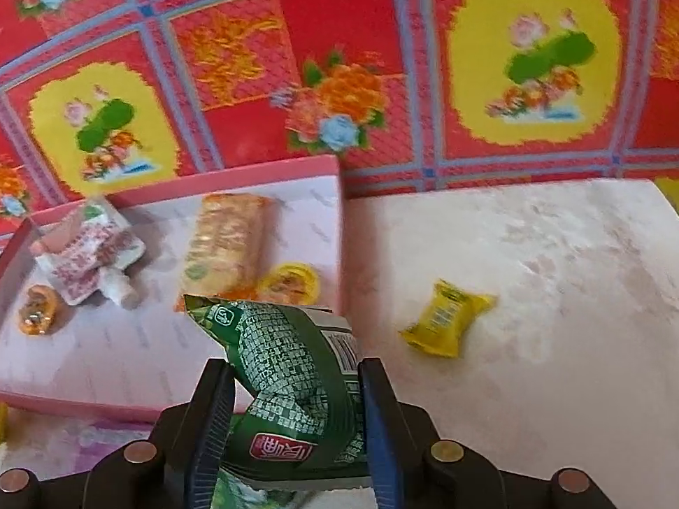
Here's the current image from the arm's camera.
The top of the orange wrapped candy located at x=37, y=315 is 25 millimetres above the table.
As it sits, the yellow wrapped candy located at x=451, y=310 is 16 millimetres tall.
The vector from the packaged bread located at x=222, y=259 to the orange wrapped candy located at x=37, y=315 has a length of 142 millimetres.
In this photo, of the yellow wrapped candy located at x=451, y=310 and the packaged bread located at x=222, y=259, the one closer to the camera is the yellow wrapped candy.
